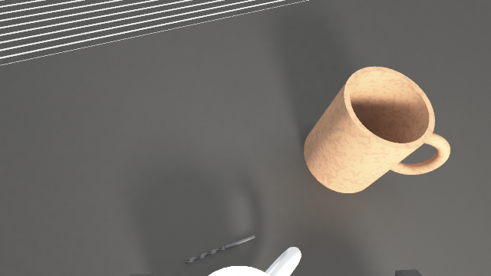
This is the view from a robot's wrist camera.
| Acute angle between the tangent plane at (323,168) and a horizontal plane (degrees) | 90 |
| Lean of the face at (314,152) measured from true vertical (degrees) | 0 |
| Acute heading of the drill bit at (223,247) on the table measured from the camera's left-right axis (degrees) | 23 |
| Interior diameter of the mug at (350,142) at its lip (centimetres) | 6.5 |
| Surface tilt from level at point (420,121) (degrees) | 90 |
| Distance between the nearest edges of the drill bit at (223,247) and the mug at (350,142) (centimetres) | 8.2 |
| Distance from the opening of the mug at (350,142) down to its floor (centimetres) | 8.8 |
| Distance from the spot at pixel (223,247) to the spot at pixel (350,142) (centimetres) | 12.9 |
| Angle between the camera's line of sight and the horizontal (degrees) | 59 |
